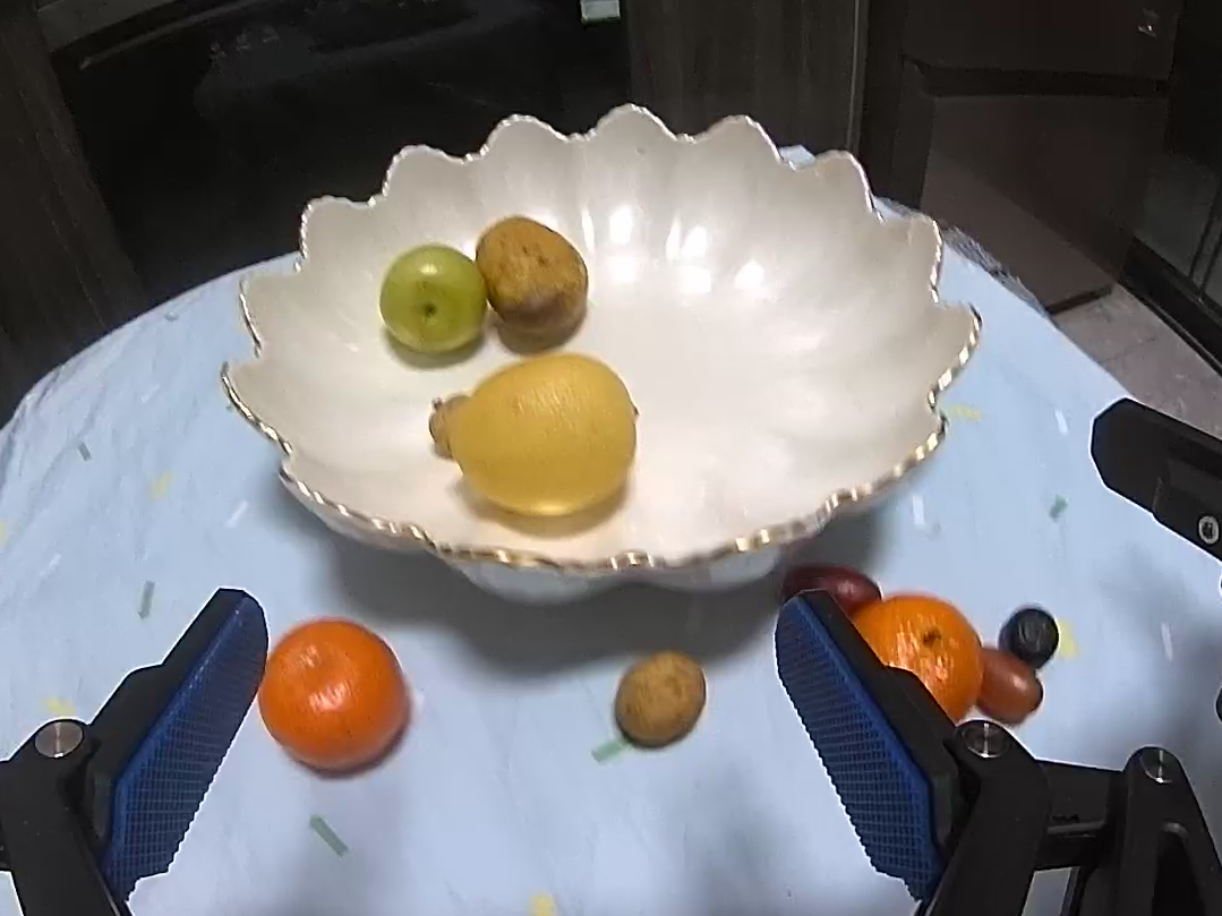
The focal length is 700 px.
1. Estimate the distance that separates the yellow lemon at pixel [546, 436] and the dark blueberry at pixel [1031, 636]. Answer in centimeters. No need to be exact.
18 centimeters
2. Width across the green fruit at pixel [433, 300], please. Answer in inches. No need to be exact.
2 inches
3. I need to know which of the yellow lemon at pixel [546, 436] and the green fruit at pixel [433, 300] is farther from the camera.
the green fruit
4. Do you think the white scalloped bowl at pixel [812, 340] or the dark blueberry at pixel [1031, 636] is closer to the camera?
the dark blueberry
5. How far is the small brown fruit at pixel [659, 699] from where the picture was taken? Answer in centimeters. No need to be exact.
18 centimeters
